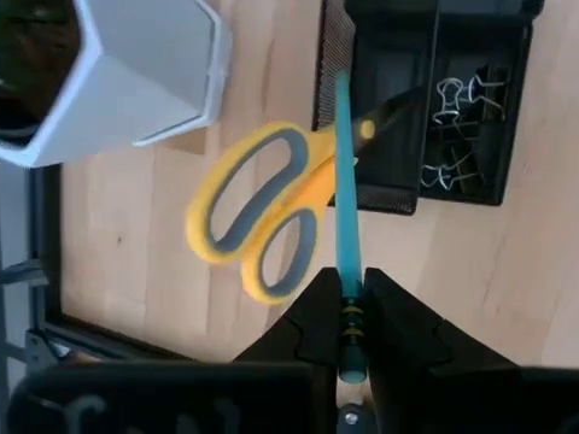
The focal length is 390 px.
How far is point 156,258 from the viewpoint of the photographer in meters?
0.34

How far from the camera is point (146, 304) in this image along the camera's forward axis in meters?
0.36

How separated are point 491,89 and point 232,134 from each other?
0.18 meters

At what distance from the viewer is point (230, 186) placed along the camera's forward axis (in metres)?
0.31

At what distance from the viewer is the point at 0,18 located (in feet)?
0.58

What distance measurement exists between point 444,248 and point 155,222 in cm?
23.2

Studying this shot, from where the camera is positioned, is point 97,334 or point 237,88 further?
point 97,334

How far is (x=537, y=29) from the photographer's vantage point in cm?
22.8

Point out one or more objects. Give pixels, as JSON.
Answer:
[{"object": "green pen", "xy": [343, 205]}, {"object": "yellow-handled scissors", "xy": [256, 217]}]

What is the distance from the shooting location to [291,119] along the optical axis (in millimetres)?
286

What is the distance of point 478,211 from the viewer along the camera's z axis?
258mm

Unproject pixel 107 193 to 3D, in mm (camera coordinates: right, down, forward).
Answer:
(-158, -20, 350)

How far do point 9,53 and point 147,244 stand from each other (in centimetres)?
18.4

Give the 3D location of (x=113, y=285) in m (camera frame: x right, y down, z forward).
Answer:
(-0.160, 0.063, 0.366)

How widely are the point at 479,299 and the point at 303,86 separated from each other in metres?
0.20

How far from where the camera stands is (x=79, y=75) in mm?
175

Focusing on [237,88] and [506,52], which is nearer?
[506,52]

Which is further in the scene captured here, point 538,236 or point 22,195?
point 22,195
